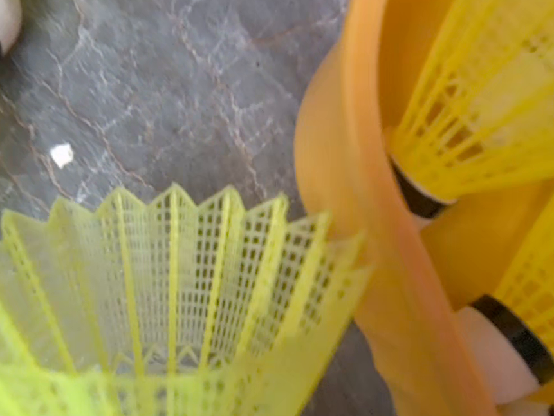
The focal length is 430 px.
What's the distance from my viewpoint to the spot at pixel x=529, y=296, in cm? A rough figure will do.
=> 14
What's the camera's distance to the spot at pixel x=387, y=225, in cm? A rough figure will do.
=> 8
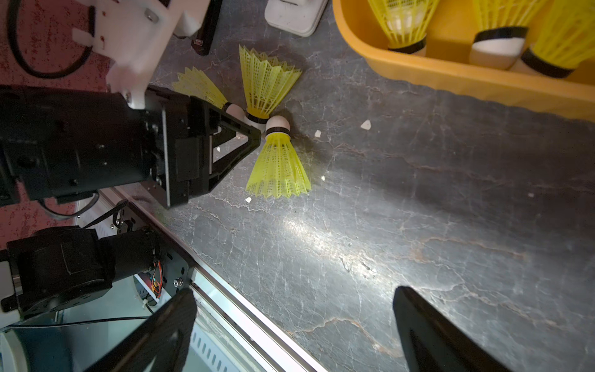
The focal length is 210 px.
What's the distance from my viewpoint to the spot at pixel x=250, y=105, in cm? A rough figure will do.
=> 22
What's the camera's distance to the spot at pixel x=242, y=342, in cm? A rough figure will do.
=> 28
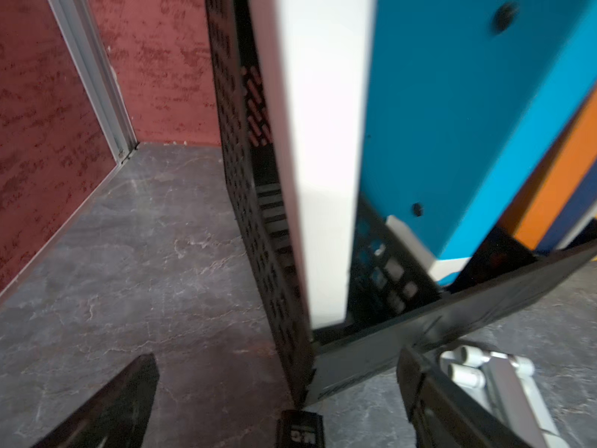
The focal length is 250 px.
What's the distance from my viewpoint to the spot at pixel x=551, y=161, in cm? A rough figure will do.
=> 15
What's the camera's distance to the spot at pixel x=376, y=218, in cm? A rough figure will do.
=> 19
